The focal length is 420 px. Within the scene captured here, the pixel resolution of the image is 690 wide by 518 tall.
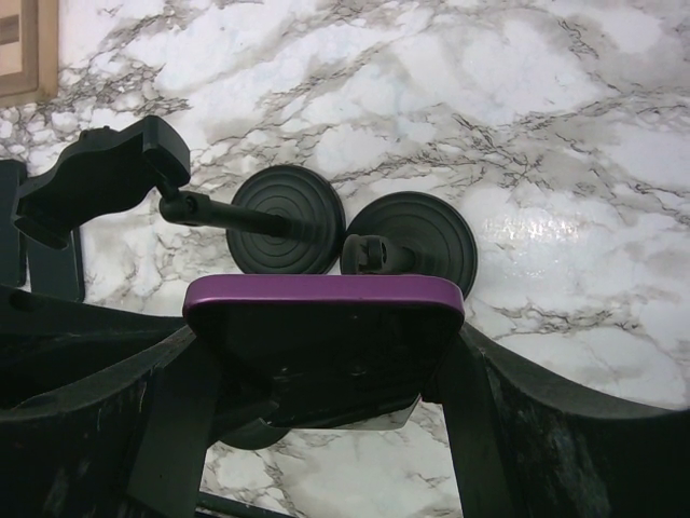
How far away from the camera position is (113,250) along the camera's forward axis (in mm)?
444

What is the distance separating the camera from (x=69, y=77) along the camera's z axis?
46.5 cm

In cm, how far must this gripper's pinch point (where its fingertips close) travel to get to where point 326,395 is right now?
3.1

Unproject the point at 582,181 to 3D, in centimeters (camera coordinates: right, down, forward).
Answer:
(17.8, -6.0, 31.8)

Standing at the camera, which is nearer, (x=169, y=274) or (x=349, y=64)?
(x=349, y=64)

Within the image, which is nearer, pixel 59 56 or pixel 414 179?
pixel 414 179

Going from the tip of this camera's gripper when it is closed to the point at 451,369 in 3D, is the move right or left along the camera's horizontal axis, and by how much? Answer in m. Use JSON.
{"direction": "right", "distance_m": 0.035}

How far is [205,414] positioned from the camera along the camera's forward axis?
0.401 ft

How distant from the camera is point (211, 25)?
41.3 cm

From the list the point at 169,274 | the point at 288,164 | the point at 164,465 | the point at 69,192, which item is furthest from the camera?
the point at 169,274

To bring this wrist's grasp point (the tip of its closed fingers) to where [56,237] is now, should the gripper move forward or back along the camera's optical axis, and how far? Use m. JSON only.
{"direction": "forward", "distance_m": 0.047}

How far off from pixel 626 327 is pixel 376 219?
205 millimetres

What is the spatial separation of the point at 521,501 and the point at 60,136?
55.8 cm

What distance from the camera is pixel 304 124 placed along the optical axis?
1.258 ft

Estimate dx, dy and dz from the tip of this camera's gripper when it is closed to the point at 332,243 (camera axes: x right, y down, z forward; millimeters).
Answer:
(-7, -35, 212)

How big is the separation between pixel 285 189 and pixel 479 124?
0.17 metres

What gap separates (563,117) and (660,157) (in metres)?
0.07

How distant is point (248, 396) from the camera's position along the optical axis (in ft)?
0.49

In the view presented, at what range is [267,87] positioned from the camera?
394 mm

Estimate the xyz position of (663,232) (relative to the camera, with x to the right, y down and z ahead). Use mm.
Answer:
(228, -21, 302)

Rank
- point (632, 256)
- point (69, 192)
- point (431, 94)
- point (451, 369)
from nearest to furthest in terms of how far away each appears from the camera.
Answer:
point (451, 369)
point (69, 192)
point (632, 256)
point (431, 94)

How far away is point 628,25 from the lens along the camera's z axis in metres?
0.31

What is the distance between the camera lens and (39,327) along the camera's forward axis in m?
0.13

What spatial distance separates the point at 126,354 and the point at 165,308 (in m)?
0.29

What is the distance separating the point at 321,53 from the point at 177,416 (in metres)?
0.36

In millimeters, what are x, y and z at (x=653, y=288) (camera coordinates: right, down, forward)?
(222, 20, 303)

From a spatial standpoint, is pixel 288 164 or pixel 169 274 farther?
pixel 169 274
